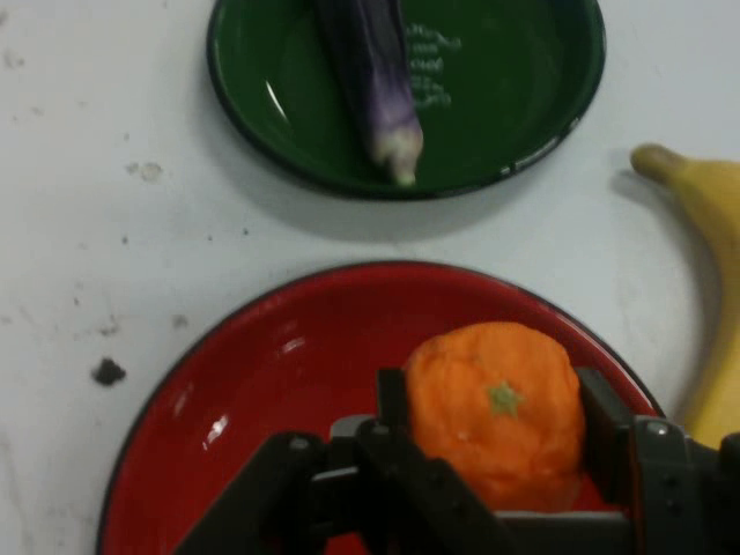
Q1. Need depth of the green plate at x=510, y=127 from the camera. Use a full sentence.
A1. In this image, the depth of the green plate at x=510, y=127 is roughly 39.8 centimetres.

Q2. Has the orange fruit at x=495, y=407 got more than 40 centimetres of space between it and the camera?
A2. No

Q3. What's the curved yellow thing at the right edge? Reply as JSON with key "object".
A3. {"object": "banana"}

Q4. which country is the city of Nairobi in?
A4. Nairobi is in Kenya.

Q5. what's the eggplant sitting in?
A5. the green dish

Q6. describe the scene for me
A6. A black gripper is around a round orange fruit-like item with a green star-shaped stem mark, over a red dish. Above it is a green dish with a purple eggplant, and a banana lies to the right. The white surface underneath has dark specks and marks on it.

